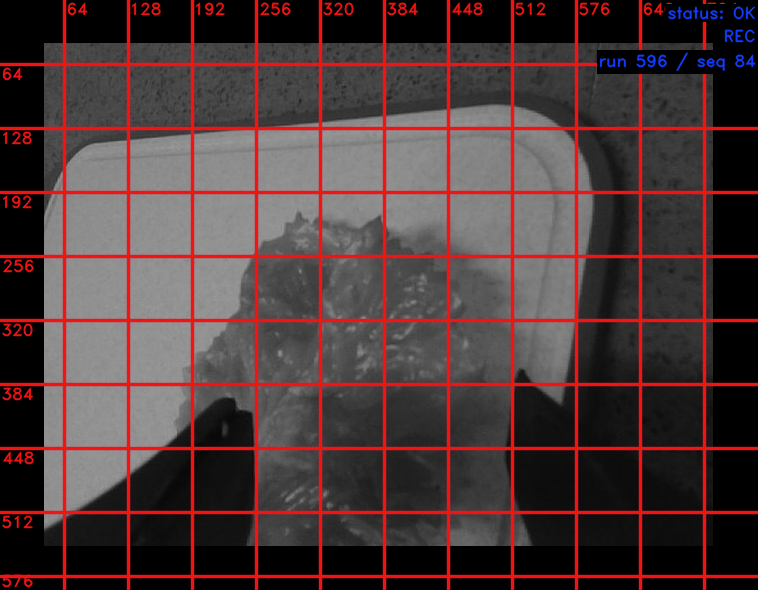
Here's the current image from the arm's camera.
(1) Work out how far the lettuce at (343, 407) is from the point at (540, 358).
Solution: 0.054 m
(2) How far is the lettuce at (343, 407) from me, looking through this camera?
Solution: 0.147 m
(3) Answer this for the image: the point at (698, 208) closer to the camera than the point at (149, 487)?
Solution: nope
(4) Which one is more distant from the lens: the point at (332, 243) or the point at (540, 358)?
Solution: the point at (332, 243)
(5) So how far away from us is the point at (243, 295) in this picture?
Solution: 0.192 m
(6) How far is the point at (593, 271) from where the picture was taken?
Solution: 0.151 m
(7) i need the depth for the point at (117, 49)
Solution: 0.334 m
